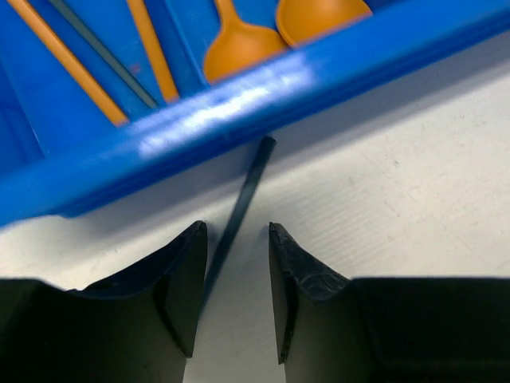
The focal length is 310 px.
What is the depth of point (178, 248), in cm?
10.6
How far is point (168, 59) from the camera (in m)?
0.142
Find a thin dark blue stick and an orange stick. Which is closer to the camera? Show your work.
Thin dark blue stick: at (264, 152), depth ≈ 15.0 cm
Orange stick: at (78, 76), depth ≈ 12.9 cm
Comparison: 12.9 < 15.0
Closer: orange stick
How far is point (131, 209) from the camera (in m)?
0.149
